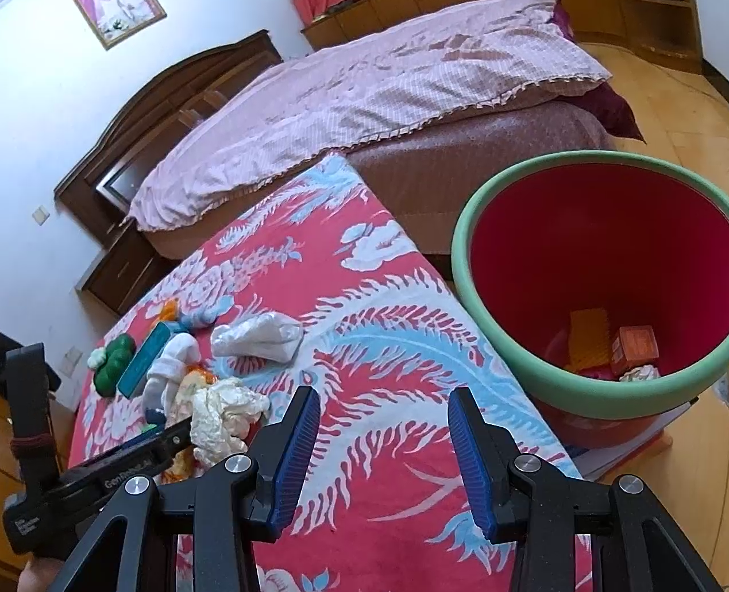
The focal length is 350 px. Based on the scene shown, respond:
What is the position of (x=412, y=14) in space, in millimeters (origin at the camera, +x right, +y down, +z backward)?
(346, -2302, -2200)

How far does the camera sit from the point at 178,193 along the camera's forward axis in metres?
1.296

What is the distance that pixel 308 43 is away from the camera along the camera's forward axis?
9.077ft

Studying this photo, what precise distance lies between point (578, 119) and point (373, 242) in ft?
1.582

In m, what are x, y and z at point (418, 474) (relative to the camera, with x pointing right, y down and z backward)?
(0.025, 0.087, -0.156)

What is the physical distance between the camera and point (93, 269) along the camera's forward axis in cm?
139.2

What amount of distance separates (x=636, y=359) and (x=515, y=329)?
156 millimetres

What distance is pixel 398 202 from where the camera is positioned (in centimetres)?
76.3

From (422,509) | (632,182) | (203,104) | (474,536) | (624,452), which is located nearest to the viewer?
(474,536)

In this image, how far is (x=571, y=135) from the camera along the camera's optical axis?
0.495m

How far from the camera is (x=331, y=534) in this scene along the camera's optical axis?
0.506 ft

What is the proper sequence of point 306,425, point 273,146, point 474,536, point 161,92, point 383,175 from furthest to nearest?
1. point 161,92
2. point 273,146
3. point 383,175
4. point 474,536
5. point 306,425

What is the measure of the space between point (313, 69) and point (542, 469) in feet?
7.037

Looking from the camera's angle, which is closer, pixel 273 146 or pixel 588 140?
pixel 588 140

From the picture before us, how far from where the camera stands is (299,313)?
27.9cm

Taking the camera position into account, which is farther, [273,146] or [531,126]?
[273,146]

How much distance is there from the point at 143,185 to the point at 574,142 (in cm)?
191.3

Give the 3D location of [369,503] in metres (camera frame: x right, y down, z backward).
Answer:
(0.001, 0.105, -0.158)

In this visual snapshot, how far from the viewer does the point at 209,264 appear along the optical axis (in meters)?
0.443

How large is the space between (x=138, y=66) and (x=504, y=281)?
2.568 m

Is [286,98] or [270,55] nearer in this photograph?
[286,98]

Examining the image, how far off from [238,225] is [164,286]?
0.517ft

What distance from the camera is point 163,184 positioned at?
57.68 inches
